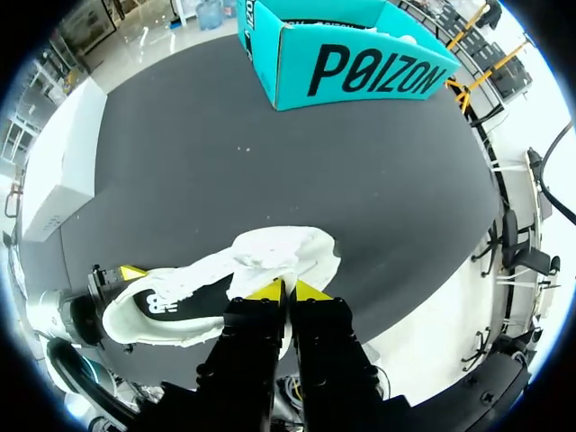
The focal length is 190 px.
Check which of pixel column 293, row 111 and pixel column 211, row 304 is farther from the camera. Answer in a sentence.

Pixel column 293, row 111 is more distant.

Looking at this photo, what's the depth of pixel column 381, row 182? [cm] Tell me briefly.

Looks like 27.8 centimeters.

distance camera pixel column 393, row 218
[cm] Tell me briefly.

27.3 centimeters, roughly.

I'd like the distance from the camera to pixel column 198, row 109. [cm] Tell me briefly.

26.2 centimeters or so.

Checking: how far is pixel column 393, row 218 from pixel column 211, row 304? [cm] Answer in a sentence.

I get 29.2 centimeters.

